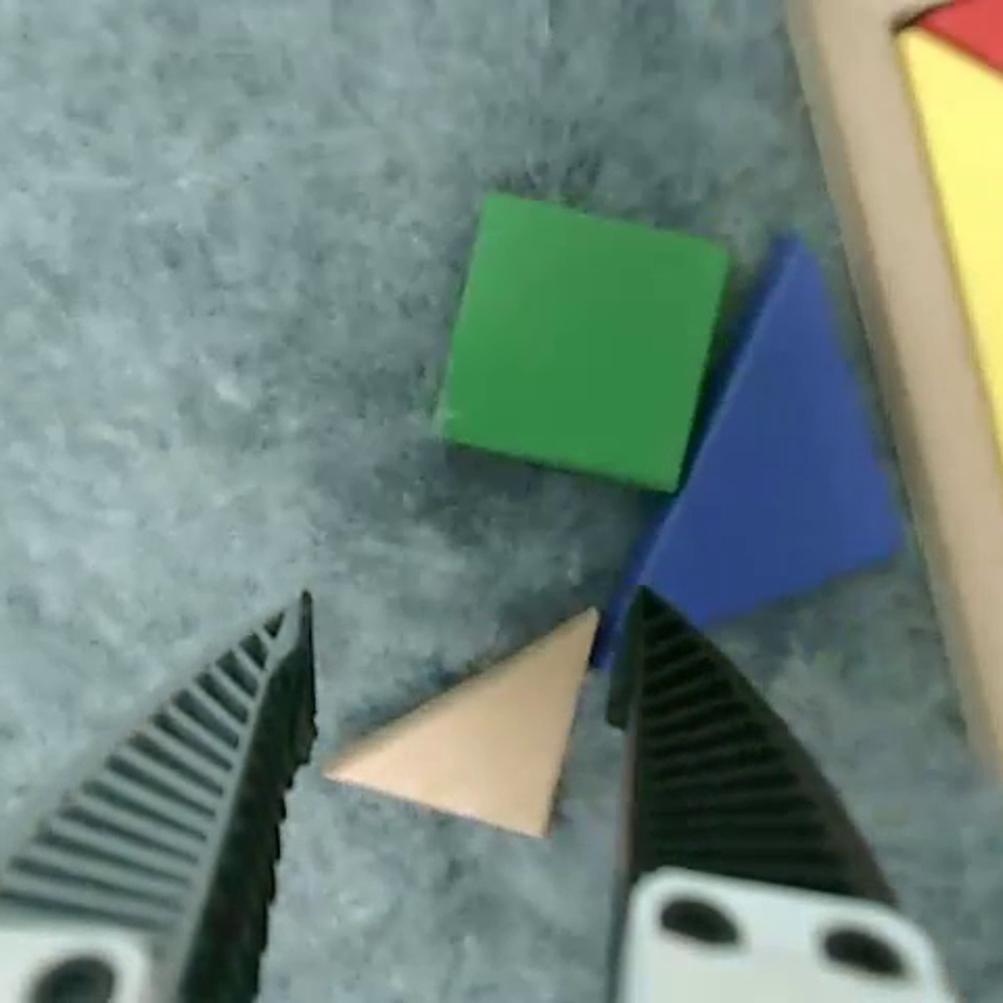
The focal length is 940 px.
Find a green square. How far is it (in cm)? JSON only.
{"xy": [581, 339], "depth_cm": 13.1}
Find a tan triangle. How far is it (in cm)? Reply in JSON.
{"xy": [471, 736], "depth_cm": 13.9}
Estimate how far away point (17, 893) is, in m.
0.079
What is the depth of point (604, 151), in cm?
14.1
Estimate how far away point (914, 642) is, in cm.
14.5
